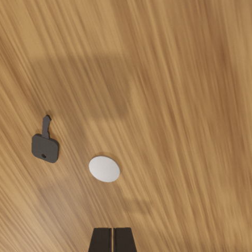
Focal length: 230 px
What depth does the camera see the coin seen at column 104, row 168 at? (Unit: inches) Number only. 6.5
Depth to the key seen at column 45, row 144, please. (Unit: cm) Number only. 16.7
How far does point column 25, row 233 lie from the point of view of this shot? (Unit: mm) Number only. 241
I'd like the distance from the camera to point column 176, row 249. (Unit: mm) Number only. 193
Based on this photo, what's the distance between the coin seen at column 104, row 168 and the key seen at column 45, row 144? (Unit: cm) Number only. 4.8
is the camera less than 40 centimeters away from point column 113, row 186 yes
